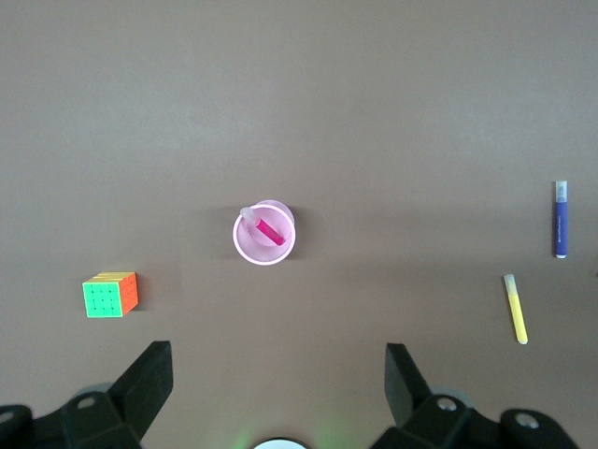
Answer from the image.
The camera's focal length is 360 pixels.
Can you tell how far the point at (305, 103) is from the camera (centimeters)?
58.1 cm
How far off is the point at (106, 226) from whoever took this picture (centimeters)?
62.1 cm
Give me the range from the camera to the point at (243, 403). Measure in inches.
26.6 in
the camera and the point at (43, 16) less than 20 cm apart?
nope
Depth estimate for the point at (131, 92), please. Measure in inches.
22.9 in
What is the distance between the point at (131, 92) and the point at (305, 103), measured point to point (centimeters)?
28.2 cm
